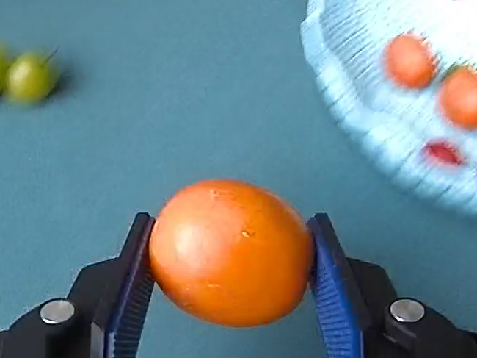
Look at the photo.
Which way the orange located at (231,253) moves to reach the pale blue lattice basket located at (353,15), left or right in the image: right.
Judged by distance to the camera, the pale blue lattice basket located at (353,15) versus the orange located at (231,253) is farther.
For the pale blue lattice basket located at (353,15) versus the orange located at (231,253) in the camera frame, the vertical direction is up.
